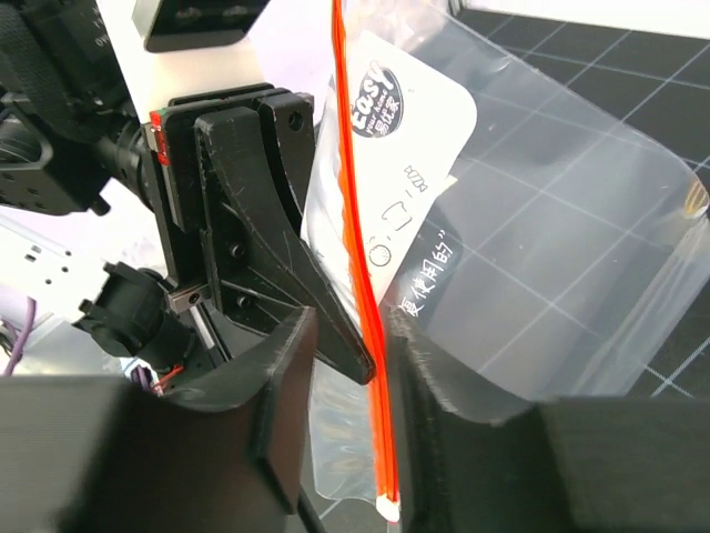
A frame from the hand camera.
camera depth of the surface at <399, 259>:
0.170 m
the surface at <435, 474> range from camera:
0.061 m
depth difference (the surface at <561, 351> farther than the surface at <378, 379>):
0.222 m
the surface at <112, 92> z-depth:
0.206 m
